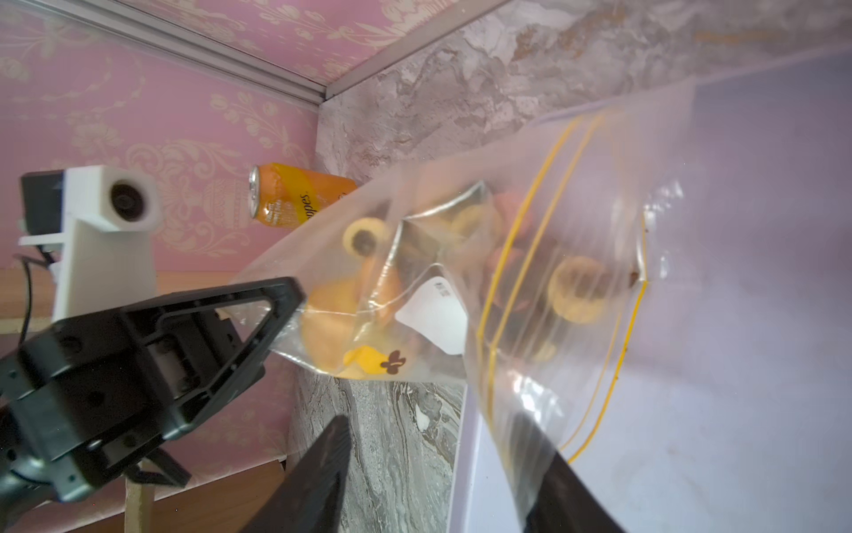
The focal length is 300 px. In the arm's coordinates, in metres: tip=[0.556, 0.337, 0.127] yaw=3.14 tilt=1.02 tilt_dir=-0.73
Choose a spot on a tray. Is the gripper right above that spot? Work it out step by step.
Tray: pixel (761, 277)
Spot straight below the gripper: (579, 381)
Error right in the picture ~ 0.071 m
Error up in the picture ~ 0.047 m
Picture right, in the arm's axes = (cos(yaw), sin(yaw)) = (cos(3.14), sin(3.14)) = (-1.000, 0.002)
Picture up, in the arm's axes = (-sin(yaw), cos(yaw)) = (-0.002, -1.000)
Move = error right * picture right + error up * picture up = 0.071 * (-1.000, 0.002) + 0.047 * (-0.002, -1.000) = (-0.071, -0.047) m
New position = tip + move = (0.556, 0.337) + (-0.071, -0.047) = (0.485, 0.290) m
Length of the move = sqrt((-0.071)**2 + (-0.047)**2) = 0.085 m
Lined up (within 0.02 m)? 0.085 >= 0.02, so no
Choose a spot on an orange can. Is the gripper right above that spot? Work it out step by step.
Orange can: pixel (295, 199)
Spot straight below the gripper: (579, 381)
Error right in the picture ~ -0.245 m
Error up in the picture ~ 0.140 m
Picture right, in the arm's axes = (cos(yaw), sin(yaw)) = (cos(3.14), sin(3.14)) = (-1.000, 0.002)
Picture up, in the arm's axes = (-sin(yaw), cos(yaw)) = (-0.002, -1.000)
Move = error right * picture right + error up * picture up = -0.245 * (-1.000, 0.002) + 0.140 * (-0.002, -1.000) = (0.245, -0.140) m
New position = tip + move = (0.556, 0.337) + (0.245, -0.140) = (0.801, 0.197) m
Length of the move = sqrt(0.245**2 + (-0.140)**2) = 0.282 m
Lined up (within 0.02 m)? 0.282 >= 0.02, so no
